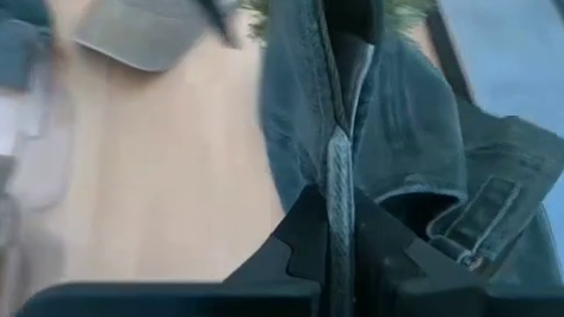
Determine the distance from the spot at x=167, y=279 to the spot at x=222, y=235. Measure in inches. Answer: 2.7 inches
Determine the distance from the spot at x=377, y=30 to the spot at x=420, y=273. Measure in inches. Answer: 2.8 inches
Determine the distance from the spot at x=539, y=75 to the spot at x=503, y=70. Measure in inches. Answer: 6.2 inches
I want to know how far the spot at x=284, y=260 is from the camera. Measure in inches. Answer: 2.7 inches
